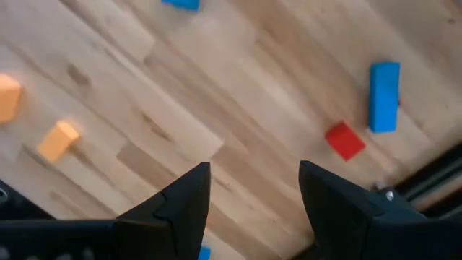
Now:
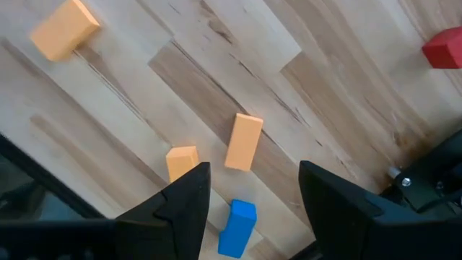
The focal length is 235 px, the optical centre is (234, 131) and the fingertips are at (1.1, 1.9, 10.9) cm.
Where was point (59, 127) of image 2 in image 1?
[68, 199]
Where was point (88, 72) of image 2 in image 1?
[78, 164]
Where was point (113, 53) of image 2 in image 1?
[92, 151]
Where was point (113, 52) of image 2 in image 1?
[92, 151]
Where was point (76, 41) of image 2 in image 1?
[68, 147]
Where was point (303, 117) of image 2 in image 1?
[235, 190]
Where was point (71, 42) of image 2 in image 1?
[64, 150]
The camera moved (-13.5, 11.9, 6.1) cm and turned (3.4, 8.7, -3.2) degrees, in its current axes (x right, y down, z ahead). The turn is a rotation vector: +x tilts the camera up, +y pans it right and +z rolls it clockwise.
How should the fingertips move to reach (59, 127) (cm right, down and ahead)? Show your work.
Same point in image 1: (68, 199)
Lens distortion: small
Corrected for the turn = (68, 199) rotated by (-3.4, -8.7, 3.2) degrees = (-1, 213)
Shift in y = 213 − 127 = 86 px
Pixels from centre = 213 − 131 = 82 px
Depth = (focal length × move down − pixels from centre × move ahead) / shift = (235 × 11.9 − 82 × 6.1) / 86 = (2796.5 − 500.2) / 86 = 2296.3 / 86 = 26.7 cm
Right of the camera ≈ -20.2 cm
Down from the camera ≈ -0.5 cm
Offset = (right, down, depth) − fingertips = (-20.2, -0.5, 26.7) − (1.1, 1.9, 10.9) = (-21.3, -2.4, 15.8) cm
Between the fingers? no
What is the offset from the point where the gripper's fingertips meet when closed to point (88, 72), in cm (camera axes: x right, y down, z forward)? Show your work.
Same point in image 1: (78, 164)
Lens distortion: small
Corrected for the turn = (78, 164) rotated by (-3.4, -8.7, 3.2) degrees = (16, 172)
Shift in y = 172 − 72 = 100 px
Pixels from centre = 172 − 131 = 41 px
Depth = (focal length × move down − pixels from centre × move ahead) / shift = (235 × 11.9 − 41 × 6.1) / 100 = (2796.5 − 250.1) / 100 = 2546.4 / 100 = 25.5 cm
Right of the camera ≈ -16.1 cm
Down from the camera ≈ -6.5 cm
Offset = (right, down, depth) − fingertips = (-16.1, -6.5, 25.5) − (1.1, 1.9, 10.9) = (-17.2, -8.4, 14.6) cm
Between the fingers? no
